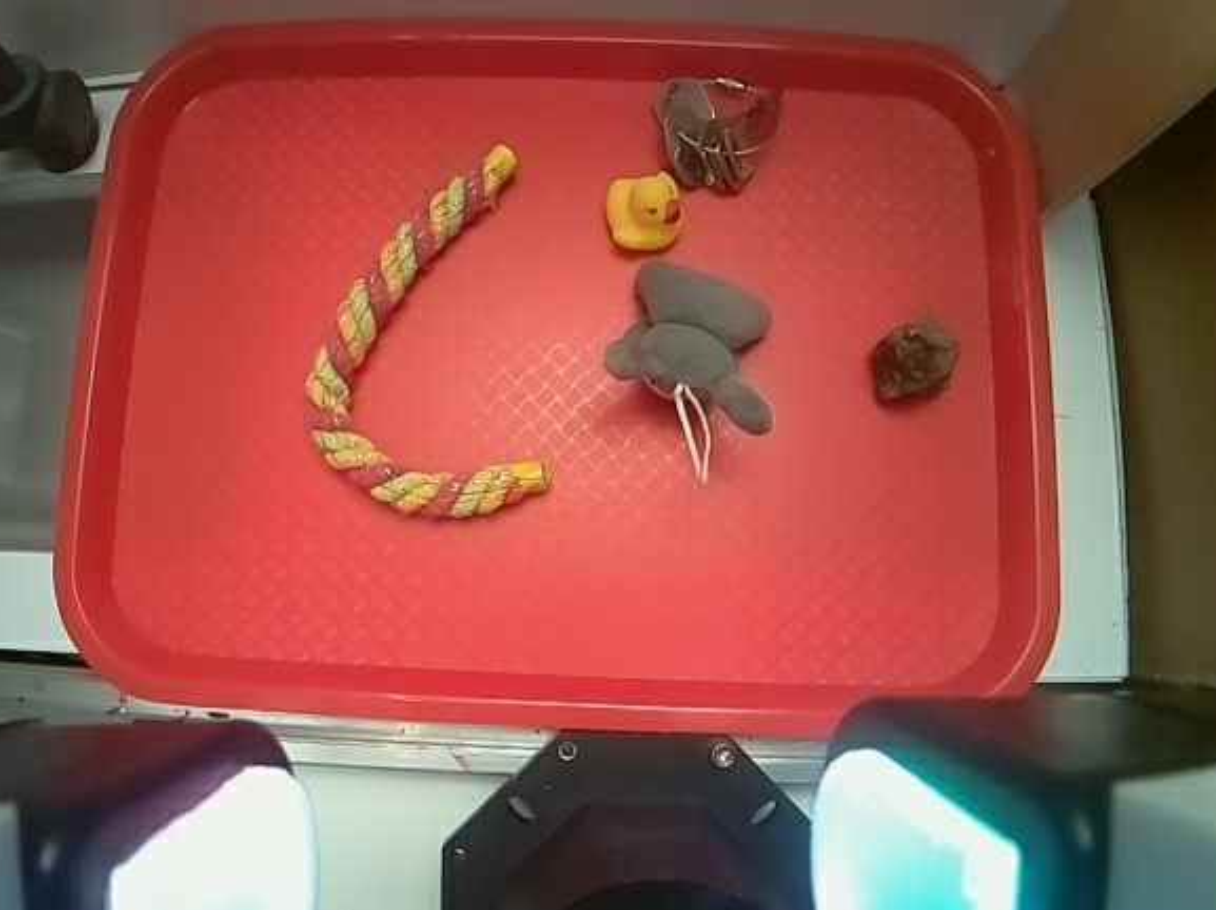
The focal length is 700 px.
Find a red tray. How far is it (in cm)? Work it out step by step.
Pixel: (534, 630)
Edge pixels: (79, 357), (1048, 393)
Size in the image = sqrt((1048 - 79)**2 + (393 - 357)**2) = 970 px
True size ~ 40.8 cm
Distance from the camera = focal length * true size / size in the image = 700 * 40.8 / 970 = 29.4 cm
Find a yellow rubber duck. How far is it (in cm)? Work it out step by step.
Pixel: (641, 209)
Edge pixels: (643, 175), (643, 251)
Size in the image = 251 - 175 = 76 px
True size ~ 3.0 cm
Distance from the camera = focal length * true size / size in the image = 700 * 3.0 / 76 = 27.6 cm
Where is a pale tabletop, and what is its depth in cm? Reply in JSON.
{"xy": [1103, 422], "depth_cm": 29.1}
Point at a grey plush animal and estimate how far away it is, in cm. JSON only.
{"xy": [690, 335], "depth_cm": 25.7}
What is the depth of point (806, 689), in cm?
27.4
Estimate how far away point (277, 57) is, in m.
0.306
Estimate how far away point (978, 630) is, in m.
0.277
